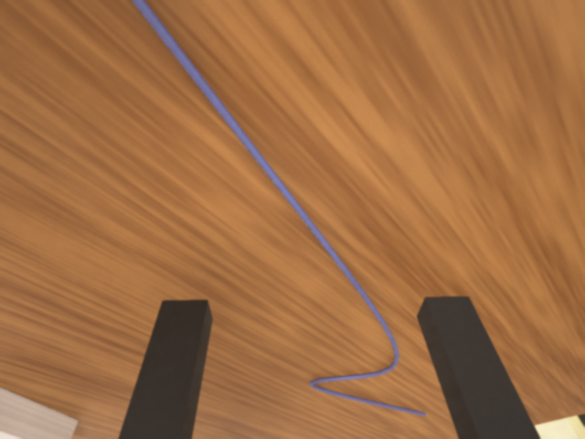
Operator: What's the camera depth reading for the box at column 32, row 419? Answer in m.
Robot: 0.34 m.
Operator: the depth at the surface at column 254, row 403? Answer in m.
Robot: 0.37 m.
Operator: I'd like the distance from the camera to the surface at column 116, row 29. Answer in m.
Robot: 0.13 m.
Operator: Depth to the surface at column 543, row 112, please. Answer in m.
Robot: 0.16 m.
